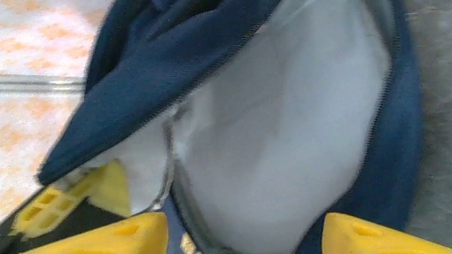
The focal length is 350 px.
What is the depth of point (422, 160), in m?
0.24
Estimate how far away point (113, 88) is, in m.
0.16
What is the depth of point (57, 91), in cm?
83.1
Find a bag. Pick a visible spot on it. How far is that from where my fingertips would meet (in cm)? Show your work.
Where the fingertips would meet: at (246, 229), depth ≈ 9.3 cm
Bag: at (253, 96), depth ≈ 32.4 cm
Ahead = object depth - fingertip depth = 32.4 - 9.3 = 23.1 cm
Right of the fingertips ≈ 0.7 cm
Down from the fingertips ≈ -3.9 cm
Distance = √(ahead² + right² + down²) = √(23.1² + 0.7² + (-3.9)²) = 23.4 cm
